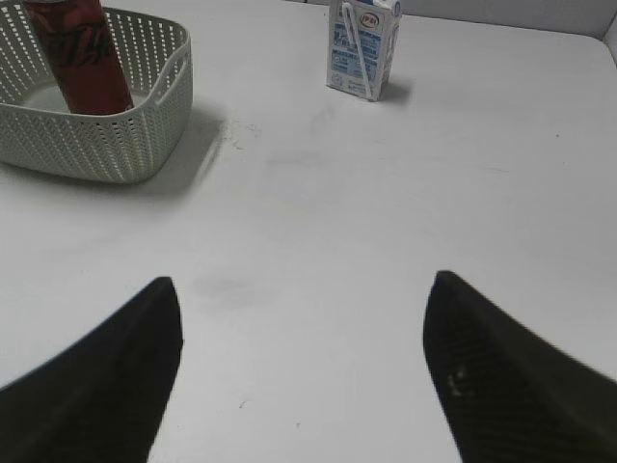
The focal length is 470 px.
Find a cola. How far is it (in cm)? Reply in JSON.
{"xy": [83, 58], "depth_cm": 38.2}
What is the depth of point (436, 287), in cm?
11.2
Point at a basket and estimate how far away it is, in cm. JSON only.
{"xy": [105, 145], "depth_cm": 38.4}
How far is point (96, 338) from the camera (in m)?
0.088
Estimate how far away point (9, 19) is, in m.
0.449
